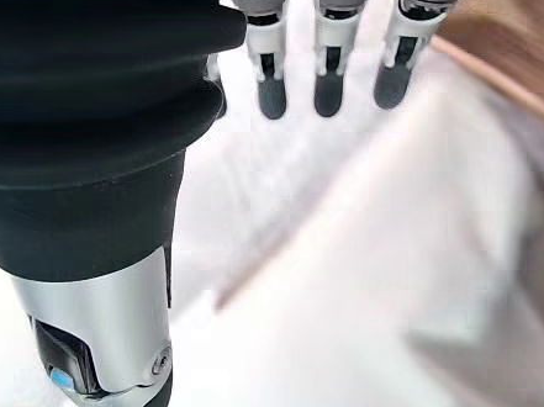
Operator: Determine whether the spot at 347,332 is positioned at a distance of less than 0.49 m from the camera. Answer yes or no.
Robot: yes
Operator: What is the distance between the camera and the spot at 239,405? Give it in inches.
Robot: It's roughly 15.2 in from the lens.
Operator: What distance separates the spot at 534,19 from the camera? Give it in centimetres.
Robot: Close to 48.6 cm.
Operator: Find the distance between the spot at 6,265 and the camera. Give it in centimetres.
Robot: 5.8 cm.
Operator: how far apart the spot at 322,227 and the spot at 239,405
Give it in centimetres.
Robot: They're about 20.2 cm apart.
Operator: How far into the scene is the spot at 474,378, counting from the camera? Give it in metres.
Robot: The spot at 474,378 sits about 0.310 m away.
